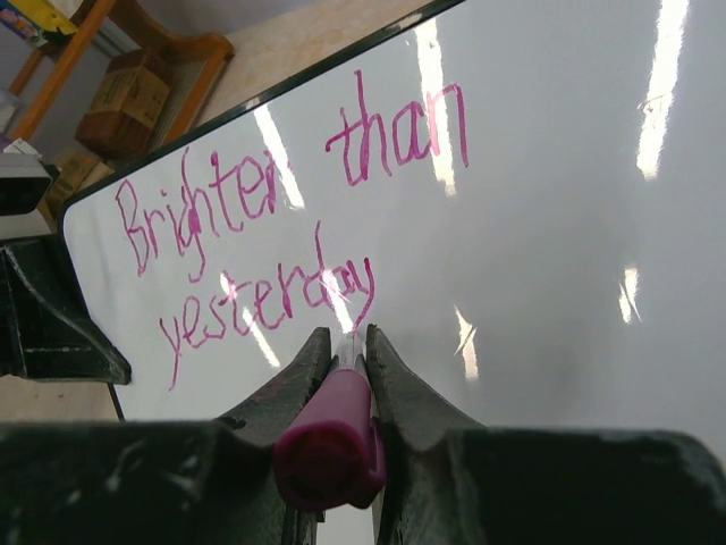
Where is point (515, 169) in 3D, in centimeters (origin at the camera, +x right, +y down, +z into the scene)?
(6.0, -4.2, 17.3)

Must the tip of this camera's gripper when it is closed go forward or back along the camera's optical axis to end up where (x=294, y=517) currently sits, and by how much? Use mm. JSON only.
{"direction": "back", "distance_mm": 86}

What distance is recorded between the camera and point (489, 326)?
18.8cm

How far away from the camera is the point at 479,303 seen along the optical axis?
0.19m

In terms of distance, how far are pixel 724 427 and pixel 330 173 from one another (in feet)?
0.61

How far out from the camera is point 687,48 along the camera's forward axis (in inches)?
5.61

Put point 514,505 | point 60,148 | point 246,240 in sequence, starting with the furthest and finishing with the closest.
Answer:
point 60,148 → point 246,240 → point 514,505

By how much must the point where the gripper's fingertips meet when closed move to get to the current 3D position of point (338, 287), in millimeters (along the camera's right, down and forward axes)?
(-8, -14, 71)

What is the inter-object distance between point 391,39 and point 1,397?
0.71m

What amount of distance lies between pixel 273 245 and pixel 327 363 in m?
0.13

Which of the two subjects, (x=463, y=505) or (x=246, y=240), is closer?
(x=463, y=505)

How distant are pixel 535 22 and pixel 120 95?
0.64 metres

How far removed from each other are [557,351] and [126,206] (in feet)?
0.85

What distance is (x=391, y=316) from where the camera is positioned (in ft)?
0.69

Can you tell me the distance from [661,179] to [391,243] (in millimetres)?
105

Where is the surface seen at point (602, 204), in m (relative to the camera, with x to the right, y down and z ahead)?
(0.088, -0.026, 0.162)

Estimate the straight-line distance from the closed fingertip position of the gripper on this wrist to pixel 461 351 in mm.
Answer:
68

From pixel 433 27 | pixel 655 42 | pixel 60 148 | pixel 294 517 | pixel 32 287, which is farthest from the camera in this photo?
pixel 60 148

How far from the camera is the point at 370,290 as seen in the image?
212 mm

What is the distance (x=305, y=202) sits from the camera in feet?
0.72

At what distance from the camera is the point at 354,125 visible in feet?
0.66

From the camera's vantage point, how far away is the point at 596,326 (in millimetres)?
169

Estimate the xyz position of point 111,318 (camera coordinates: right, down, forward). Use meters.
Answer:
(-0.175, 0.029, 0.308)

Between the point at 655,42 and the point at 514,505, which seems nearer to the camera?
the point at 514,505

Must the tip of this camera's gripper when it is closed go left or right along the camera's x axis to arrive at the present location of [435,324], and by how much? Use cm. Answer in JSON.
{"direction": "right", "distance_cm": 3.6}

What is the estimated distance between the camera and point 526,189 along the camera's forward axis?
172 millimetres

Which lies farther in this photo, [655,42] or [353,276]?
[353,276]
